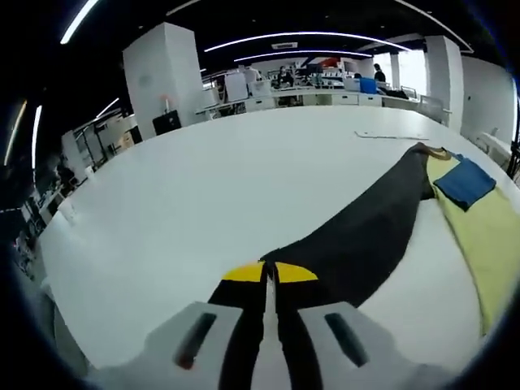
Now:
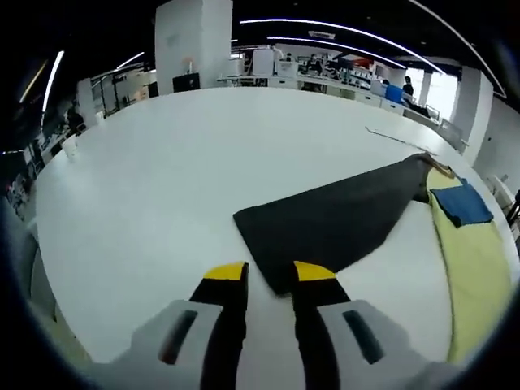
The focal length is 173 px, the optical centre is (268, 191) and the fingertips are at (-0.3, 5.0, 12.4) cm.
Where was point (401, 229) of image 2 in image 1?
[418, 234]
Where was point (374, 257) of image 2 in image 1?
[399, 271]
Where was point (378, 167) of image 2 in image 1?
[380, 176]
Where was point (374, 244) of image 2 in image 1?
[397, 259]
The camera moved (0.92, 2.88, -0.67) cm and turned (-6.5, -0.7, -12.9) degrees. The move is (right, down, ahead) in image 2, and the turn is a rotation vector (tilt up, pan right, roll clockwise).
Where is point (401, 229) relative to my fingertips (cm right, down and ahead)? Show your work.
In image 1: (418, 234)
Lens distortion: too large to triangulate
Depth ~ 15.6 cm
Right of the camera ~ 16.0 cm
Down from the camera ~ 4.5 cm
From the fingertips = (right, down, depth) - fingertips = (16.0, 4.5, 15.6) - (-0.3, 5.0, 12.4) = (16.3, -0.5, 3.2) cm
Between the fingers? no
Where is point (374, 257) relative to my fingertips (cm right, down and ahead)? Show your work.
In image 1: (399, 271)
Lens distortion: too large to triangulate
Depth ~ 13.4 cm
Right of the camera ~ 10.3 cm
Down from the camera ~ 6.3 cm
From the fingertips = (right, down, depth) - fingertips = (10.3, 6.3, 13.4) - (-0.3, 5.0, 12.4) = (10.6, 1.3, 1.0) cm
Between the fingers? no
